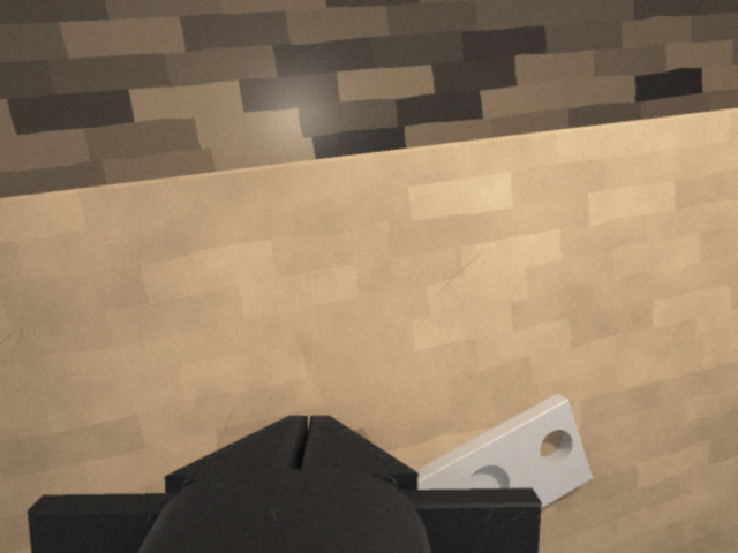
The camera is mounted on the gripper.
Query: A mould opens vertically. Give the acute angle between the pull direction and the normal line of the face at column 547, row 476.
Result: 0 deg
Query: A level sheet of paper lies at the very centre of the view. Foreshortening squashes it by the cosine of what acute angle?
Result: 18 deg
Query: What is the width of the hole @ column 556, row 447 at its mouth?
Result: 2.7 cm
